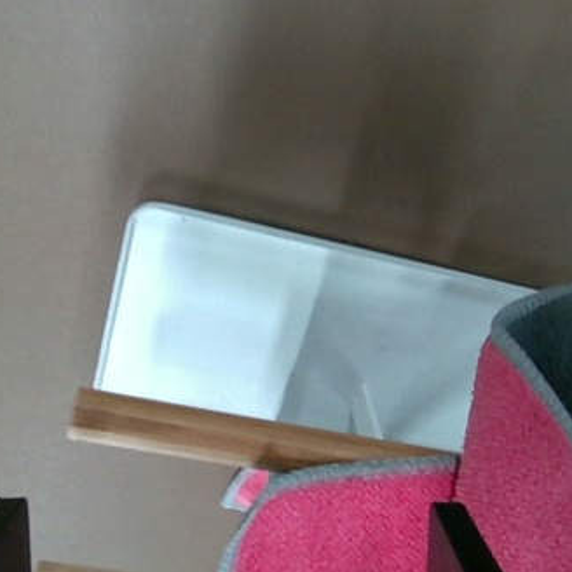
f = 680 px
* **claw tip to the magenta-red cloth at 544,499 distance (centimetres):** 8.6
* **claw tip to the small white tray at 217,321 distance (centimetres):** 13.6
